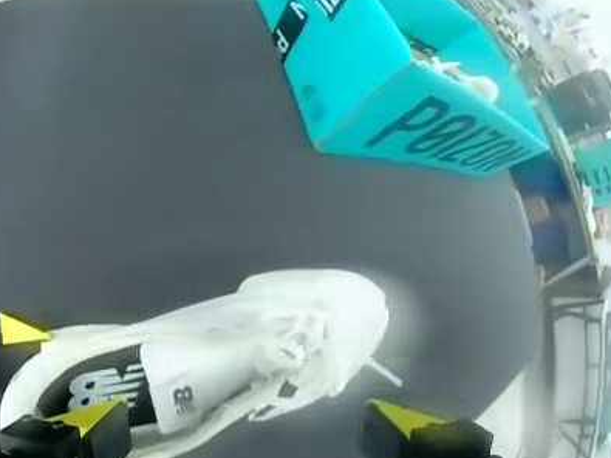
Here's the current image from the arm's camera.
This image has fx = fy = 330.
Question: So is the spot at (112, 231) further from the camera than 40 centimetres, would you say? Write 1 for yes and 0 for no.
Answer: 0

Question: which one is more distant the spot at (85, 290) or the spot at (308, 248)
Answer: the spot at (308, 248)

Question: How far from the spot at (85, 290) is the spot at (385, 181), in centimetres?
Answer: ~34.1 centimetres

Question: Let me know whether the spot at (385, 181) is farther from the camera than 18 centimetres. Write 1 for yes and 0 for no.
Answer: 1

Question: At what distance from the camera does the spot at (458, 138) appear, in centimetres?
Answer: ~36.7 centimetres

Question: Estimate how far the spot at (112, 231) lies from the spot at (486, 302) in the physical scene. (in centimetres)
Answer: ~51.4 centimetres

